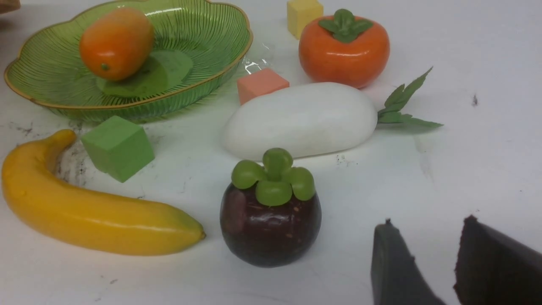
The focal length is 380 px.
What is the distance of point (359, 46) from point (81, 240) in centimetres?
27.6

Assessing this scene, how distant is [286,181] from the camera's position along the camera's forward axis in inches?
8.84

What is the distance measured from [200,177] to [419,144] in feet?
0.61

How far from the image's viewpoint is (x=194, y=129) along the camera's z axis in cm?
35.6

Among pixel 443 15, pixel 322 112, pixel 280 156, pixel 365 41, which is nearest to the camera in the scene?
pixel 280 156

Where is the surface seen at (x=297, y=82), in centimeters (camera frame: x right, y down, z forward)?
(1.9, -8.2, 41.1)

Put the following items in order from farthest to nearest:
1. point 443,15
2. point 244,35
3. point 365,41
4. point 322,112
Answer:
point 443,15 > point 244,35 > point 365,41 > point 322,112

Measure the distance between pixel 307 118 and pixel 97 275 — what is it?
0.18 m

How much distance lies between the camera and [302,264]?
0.25 m

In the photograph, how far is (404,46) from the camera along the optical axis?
1.483ft

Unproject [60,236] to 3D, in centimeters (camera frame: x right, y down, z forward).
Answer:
(-14.6, 5.1, 25.7)

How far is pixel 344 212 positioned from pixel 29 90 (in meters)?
0.32

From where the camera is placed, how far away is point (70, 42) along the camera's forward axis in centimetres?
45.6

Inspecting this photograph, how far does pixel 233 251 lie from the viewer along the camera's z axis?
0.765 feet

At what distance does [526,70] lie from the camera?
402 mm

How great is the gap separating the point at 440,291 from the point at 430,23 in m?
0.37

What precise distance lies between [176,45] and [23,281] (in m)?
0.32

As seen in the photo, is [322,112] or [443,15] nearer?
[322,112]

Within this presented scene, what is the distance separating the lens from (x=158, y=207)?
255 millimetres

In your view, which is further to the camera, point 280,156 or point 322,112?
point 322,112

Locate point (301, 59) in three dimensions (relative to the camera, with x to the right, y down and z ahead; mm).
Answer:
(22, -100, 383)

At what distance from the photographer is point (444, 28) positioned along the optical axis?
0.48 m
